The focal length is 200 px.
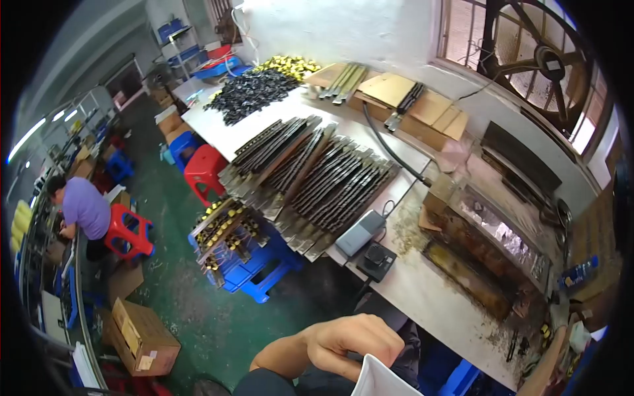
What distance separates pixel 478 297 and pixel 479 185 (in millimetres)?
379

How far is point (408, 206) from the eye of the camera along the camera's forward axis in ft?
1.767

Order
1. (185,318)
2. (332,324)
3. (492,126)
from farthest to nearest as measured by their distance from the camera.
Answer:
1. (185,318)
2. (492,126)
3. (332,324)

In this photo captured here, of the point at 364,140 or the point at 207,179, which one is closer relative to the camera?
the point at 364,140

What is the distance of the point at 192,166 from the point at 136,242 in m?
1.029

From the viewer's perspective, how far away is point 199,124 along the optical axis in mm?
1017

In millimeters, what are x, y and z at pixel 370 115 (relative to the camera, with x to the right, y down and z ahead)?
(196, -332, 695)

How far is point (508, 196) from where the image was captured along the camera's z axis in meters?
0.493

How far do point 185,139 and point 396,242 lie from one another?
1885mm

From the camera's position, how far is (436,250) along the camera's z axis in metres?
0.453

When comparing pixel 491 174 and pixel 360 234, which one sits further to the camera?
pixel 491 174

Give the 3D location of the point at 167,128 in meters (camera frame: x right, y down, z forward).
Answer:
(-1.809, -0.914, 1.828)

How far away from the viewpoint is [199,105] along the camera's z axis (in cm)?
119.6

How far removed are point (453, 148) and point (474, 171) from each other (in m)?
0.124

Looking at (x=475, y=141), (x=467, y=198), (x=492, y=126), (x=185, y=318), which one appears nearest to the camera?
(x=467, y=198)

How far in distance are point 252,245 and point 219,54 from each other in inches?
71.38

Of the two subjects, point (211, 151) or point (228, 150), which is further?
point (211, 151)

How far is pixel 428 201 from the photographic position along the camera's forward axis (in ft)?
1.522

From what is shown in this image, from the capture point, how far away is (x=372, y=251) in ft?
1.454

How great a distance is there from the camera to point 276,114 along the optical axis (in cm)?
81.8

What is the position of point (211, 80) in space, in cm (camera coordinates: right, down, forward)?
(-94.3, -109.5, 138.1)

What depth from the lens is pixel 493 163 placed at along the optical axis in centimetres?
55.8

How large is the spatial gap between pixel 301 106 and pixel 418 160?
0.558 meters
